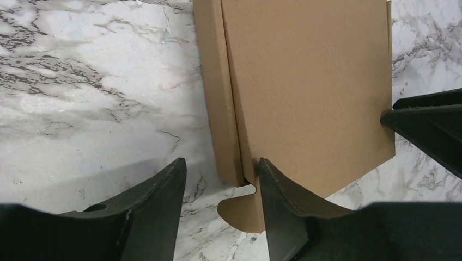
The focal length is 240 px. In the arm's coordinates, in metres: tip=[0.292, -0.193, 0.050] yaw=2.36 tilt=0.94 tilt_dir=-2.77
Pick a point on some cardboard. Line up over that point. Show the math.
Cardboard: pixel (307, 58)
Where the gripper would land: (199, 156)
Offset right in the image ≈ 0.069 m
Offset up in the image ≈ 0.074 m
Image right, in the arm's axes = (cos(yaw), sin(yaw)) = (cos(2.36), sin(2.36)) = (-0.710, 0.704)
Image up, in the arm's axes = (-sin(yaw), cos(yaw)) = (-0.704, -0.710)
Move = offset right × image right + offset up × image up = 0.069 × (-0.710, 0.704) + 0.074 × (-0.704, -0.710) = (-0.101, -0.004) m
New position = tip + move = (0.292, -0.193) + (-0.101, -0.004) = (0.191, -0.197) m
Length of the move = √((-0.101)² + (-0.004)²) = 0.101 m
Lined up before moving (within 0.02 m)? 0.101 ≥ 0.02, so no
